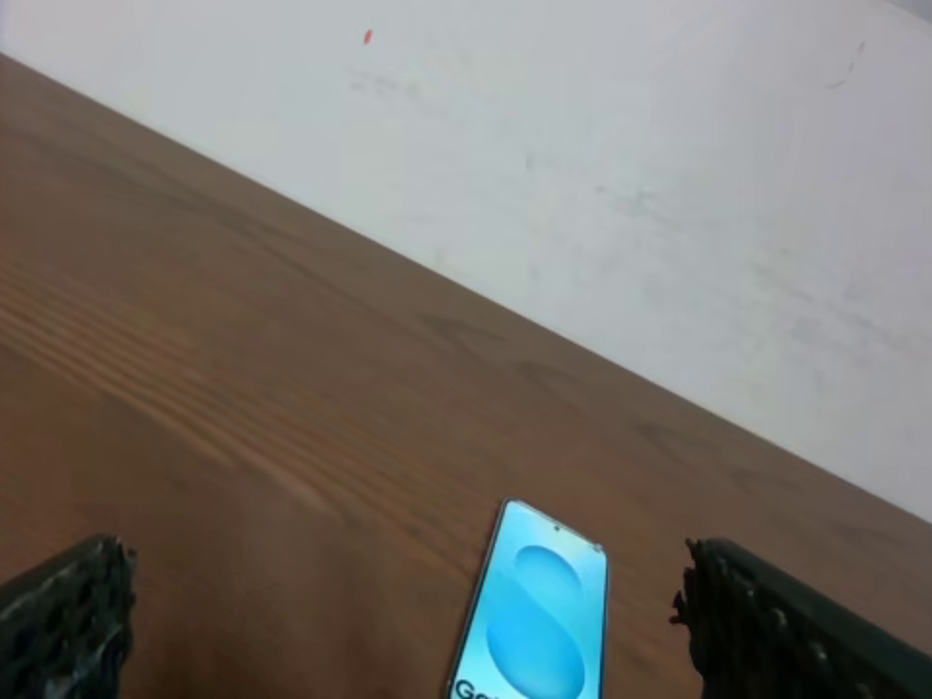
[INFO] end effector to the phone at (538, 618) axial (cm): 15.0
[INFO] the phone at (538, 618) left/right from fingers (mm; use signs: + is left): -66
